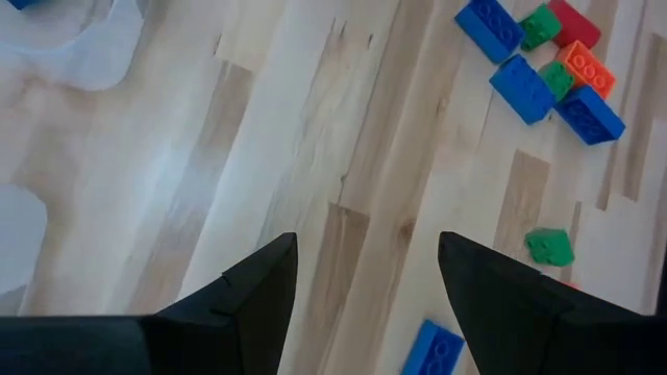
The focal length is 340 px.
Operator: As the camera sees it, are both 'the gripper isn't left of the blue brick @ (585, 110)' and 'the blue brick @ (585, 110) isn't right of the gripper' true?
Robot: no
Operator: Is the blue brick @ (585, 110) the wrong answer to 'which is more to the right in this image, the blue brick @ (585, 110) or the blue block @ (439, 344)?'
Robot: no
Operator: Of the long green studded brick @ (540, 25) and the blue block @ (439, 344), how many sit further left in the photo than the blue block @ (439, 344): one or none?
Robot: none
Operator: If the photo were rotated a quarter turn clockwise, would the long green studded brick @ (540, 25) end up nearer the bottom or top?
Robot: bottom
